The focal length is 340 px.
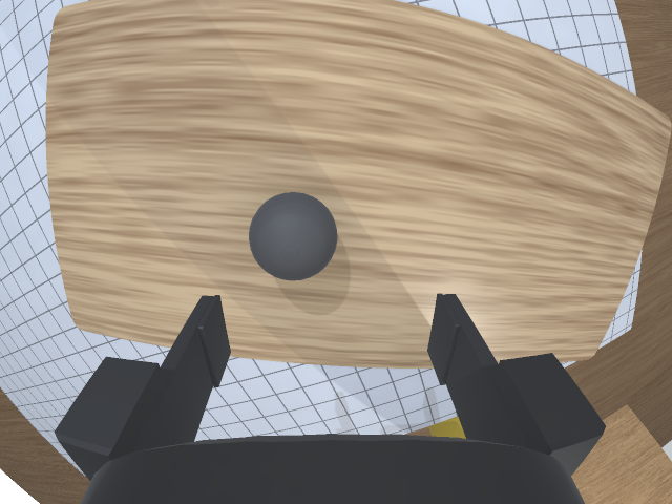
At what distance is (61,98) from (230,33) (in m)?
0.149

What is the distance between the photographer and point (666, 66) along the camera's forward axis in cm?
90.5

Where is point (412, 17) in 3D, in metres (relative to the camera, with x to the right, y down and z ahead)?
(0.052, -0.159, 0.192)

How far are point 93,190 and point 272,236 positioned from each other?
16.4cm

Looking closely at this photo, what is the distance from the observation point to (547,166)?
0.237 metres

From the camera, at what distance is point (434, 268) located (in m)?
0.266

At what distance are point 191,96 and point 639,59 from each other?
1.739 metres

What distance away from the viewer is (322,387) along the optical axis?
0.311 meters

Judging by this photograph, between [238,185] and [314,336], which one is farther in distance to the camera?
[314,336]

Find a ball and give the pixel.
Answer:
(293, 236)

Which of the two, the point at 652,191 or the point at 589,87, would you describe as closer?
the point at 589,87

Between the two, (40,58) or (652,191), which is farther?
(652,191)

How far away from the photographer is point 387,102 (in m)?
0.216

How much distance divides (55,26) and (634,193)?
543 millimetres

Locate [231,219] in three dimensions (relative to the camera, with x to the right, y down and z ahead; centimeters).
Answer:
(-7.6, -2.3, 24.1)

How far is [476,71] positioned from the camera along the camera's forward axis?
0.683 ft

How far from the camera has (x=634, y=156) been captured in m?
0.235

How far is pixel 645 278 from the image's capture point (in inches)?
52.56
